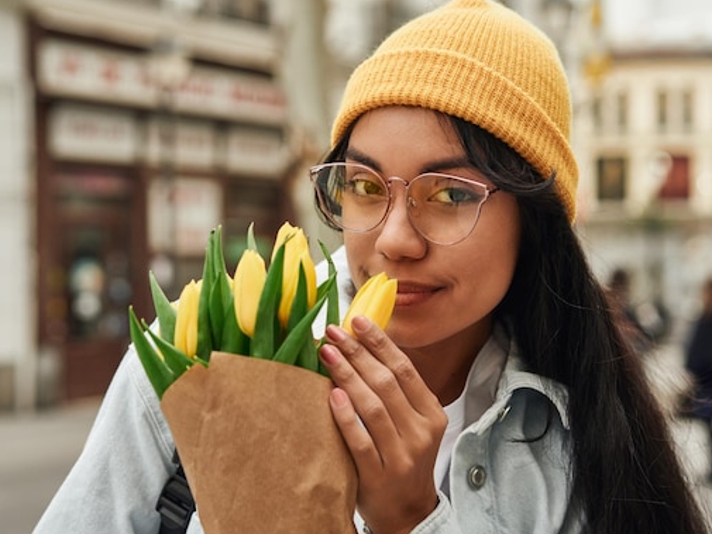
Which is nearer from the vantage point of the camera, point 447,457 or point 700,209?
point 447,457

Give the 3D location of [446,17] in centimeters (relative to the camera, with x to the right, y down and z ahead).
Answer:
(16, -45, 160)

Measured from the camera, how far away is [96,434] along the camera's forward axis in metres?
1.45

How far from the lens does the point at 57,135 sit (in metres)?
12.5

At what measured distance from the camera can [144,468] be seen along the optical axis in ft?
4.64

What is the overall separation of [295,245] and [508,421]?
0.61 meters

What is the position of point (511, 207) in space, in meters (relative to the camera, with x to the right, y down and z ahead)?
(0.27, -0.10, 1.54)

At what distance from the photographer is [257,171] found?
51.3 ft

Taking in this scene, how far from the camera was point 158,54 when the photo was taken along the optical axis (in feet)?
39.5

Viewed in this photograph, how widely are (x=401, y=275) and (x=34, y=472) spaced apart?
808 cm

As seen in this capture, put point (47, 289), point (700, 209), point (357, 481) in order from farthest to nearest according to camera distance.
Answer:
point (700, 209) → point (47, 289) → point (357, 481)

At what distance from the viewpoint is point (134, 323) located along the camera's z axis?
1123 mm

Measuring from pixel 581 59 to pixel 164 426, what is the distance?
17046 millimetres

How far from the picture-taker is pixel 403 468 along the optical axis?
3.70ft

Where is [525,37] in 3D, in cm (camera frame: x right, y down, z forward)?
(30, -41, 159)

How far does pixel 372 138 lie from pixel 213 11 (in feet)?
46.0

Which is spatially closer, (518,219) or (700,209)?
(518,219)

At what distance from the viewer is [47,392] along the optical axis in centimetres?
1207

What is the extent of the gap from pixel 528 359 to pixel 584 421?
0.16 metres

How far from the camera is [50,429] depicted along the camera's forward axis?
35.5 feet

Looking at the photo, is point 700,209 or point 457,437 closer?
point 457,437

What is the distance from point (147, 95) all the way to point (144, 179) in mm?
1283

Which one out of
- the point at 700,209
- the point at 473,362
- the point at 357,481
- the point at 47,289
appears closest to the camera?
the point at 357,481
